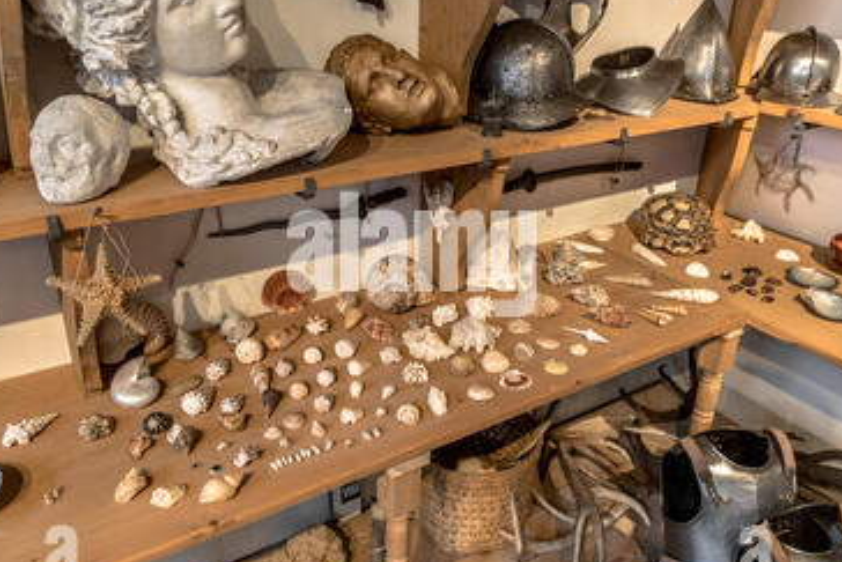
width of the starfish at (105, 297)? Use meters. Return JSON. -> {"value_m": 0.19}
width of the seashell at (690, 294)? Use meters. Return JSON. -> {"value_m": 0.03}
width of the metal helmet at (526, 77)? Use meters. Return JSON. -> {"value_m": 0.23}
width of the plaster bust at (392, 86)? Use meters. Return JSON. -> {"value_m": 0.16}
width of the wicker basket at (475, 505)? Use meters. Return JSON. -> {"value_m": 0.28}
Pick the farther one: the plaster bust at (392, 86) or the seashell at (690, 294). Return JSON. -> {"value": "seashell"}
